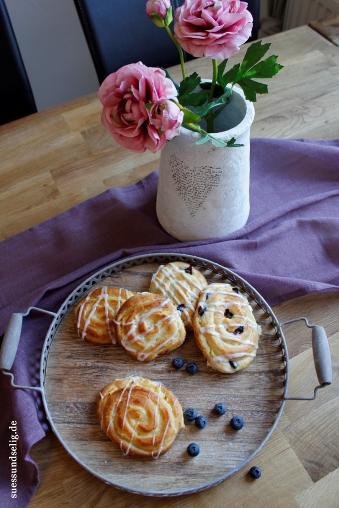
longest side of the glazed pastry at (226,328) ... 0.120 meters
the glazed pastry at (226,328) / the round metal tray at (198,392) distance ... 0.090 meters
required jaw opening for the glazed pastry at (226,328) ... 0.081 meters
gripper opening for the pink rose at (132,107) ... 0.099 meters
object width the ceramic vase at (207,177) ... 0.131 meters
